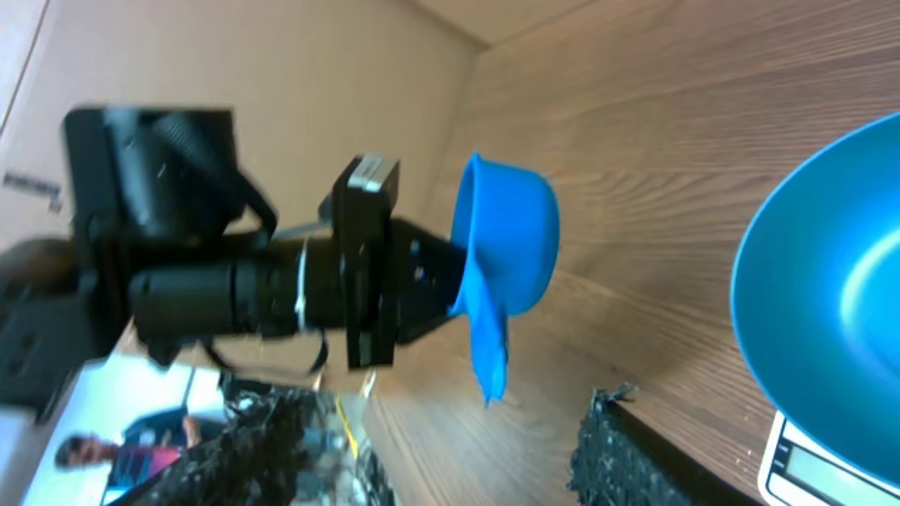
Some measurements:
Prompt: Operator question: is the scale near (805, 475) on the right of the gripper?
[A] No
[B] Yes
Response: B

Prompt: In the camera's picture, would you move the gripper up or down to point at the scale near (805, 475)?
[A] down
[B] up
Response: A

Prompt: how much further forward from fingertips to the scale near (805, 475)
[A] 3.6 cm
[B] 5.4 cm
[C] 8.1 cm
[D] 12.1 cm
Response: D

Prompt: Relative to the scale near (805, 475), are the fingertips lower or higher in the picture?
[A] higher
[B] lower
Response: A

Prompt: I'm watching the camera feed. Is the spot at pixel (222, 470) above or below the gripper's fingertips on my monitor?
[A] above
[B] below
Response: B

